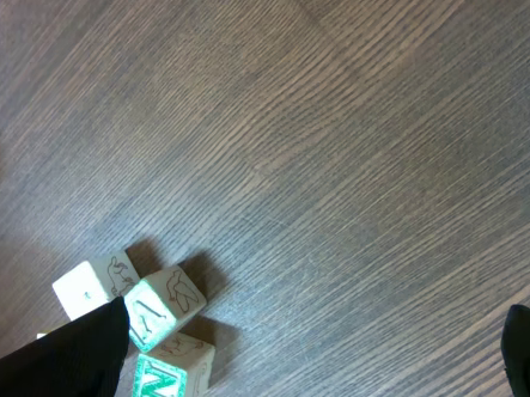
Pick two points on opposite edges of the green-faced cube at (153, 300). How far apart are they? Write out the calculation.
Actual size ≈ 3.1 cm
Edges: (139, 282), (177, 329)
Size in pixels = √((177 − 139)² + (329 − 282)²) = 60 px
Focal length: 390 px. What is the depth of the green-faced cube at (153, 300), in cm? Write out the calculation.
Distance = focal length × actual size / size in pixels = 390 × 3.1 / 60 = 20.1 cm
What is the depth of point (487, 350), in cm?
18.7
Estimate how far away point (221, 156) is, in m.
0.22
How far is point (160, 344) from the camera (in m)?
0.21
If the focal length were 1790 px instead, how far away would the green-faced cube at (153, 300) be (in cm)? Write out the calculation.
Distance = focal length × actual size / size in pixels = 1790 × 3.1 / 60 = 92.5 cm
